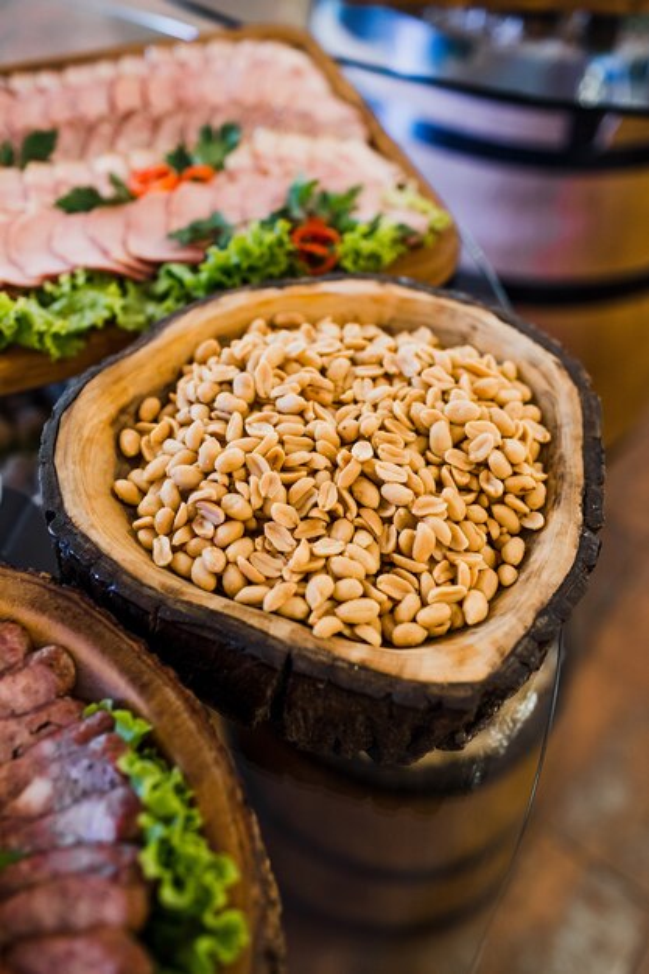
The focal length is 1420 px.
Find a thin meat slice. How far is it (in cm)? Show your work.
Pixel: (81, 246)
Opposite edges: (55, 223), (129, 274)
Span in pixels = √((129 - 55)² + (274 - 223)²) = 90 px
Physical span ≈ 4.4 cm
Depth = focal length × physical span / span in pixels = 1420 × 4.4 / 90 = 69.4 cm
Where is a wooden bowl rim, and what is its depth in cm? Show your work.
Pixel: (326, 657)
Opposite edges: (45, 503), (596, 540)
Span in pixels = √((596 - 45)² + (540 - 503)²) = 552 px
Physical span ≈ 19.9 cm
Depth = focal length × physical span / span in pixels = 1420 × 19.9 / 552 = 51.2 cm
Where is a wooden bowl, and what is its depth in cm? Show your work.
Pixel: (276, 644)
Opposite edges: (42, 486), (584, 584)
Span in pixels = √((584 - 42)² + (584 - 486)²) = 551 px
Physical span ≈ 20.2 cm
Depth = focal length × physical span / span in pixels = 1420 × 20.2 / 551 = 52.1 cm
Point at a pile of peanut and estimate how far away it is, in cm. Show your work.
Pixel: (341, 478)
Opposite edges: (123, 453), (543, 497)
Span in pixels = √((543 - 123)² + (497 - 453)²) = 422 px
Physical span ≈ 16.7 cm
Depth = focal length × physical span / span in pixels = 1420 × 16.7 / 422 = 56.2 cm
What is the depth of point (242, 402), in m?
0.571
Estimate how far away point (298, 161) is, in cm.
76.7
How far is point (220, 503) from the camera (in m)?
0.548
